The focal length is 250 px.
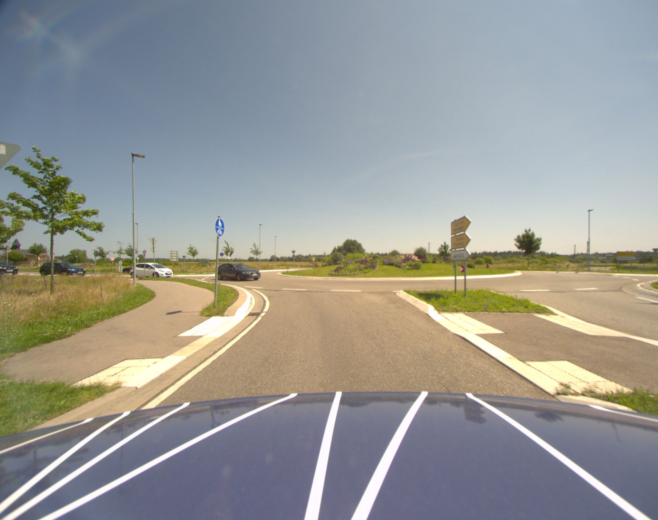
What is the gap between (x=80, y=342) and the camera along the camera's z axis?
570cm

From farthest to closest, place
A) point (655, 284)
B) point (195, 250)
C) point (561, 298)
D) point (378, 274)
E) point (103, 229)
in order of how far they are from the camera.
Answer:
1. point (195, 250)
2. point (378, 274)
3. point (655, 284)
4. point (103, 229)
5. point (561, 298)

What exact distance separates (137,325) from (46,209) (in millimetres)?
7903

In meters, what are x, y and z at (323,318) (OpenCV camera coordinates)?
(-0.15, 1.69, 7.27)

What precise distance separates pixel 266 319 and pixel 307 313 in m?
1.25

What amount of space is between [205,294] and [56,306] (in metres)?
6.08

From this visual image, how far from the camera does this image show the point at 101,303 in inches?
370

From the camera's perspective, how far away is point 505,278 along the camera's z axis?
61.5 feet

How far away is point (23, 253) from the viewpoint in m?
68.9

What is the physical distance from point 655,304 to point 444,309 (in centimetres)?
802

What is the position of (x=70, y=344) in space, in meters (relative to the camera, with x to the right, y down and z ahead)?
(-5.46, 1.80, 5.57)

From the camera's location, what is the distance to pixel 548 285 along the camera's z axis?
45.5ft

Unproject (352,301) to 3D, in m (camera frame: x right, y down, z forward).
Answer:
(0.96, 1.63, 9.86)

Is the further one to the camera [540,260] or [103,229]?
[540,260]

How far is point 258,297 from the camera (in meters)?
11.8

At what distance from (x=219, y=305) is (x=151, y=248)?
63.8 feet

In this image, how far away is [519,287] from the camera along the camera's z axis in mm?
13279

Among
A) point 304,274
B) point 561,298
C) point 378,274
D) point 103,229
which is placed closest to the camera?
point 561,298

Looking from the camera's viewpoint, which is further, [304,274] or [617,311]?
[304,274]

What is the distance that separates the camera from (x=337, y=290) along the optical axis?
42.7ft

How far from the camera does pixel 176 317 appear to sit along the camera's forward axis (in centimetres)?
790

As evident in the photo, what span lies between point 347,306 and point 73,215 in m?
12.2

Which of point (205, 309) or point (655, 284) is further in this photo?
point (655, 284)
